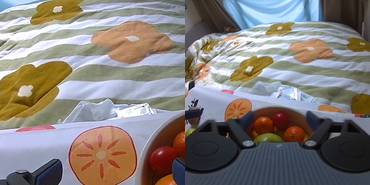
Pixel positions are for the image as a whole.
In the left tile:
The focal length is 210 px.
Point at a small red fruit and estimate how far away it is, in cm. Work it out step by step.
Position in the image: (161, 160)
Edges: (156, 174), (166, 146)
Size in pixels = √((166 − 156)² + (174 − 146)²) = 30 px
True size ≈ 3.1 cm
Distance = focal length × true size / size in pixels = 210 × 3.1 / 30 = 21.7 cm
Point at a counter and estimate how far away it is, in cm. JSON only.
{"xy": [8, 153], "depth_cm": 25.0}
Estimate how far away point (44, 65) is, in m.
0.639
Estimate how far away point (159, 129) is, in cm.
22.7
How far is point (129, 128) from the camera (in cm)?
27.2
